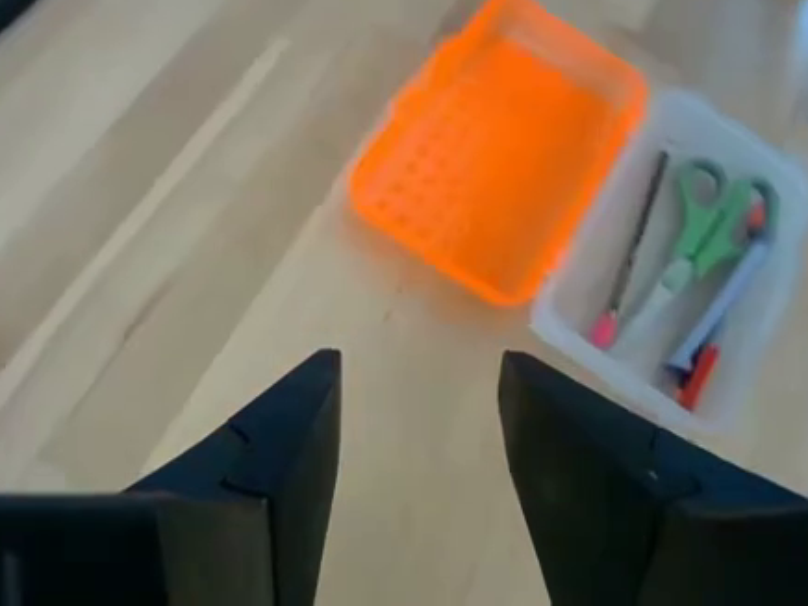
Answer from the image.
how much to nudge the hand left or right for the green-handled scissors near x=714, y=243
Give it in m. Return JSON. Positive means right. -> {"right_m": 0.229}
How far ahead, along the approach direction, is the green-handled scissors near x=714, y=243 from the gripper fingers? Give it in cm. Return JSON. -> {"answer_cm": 29.9}
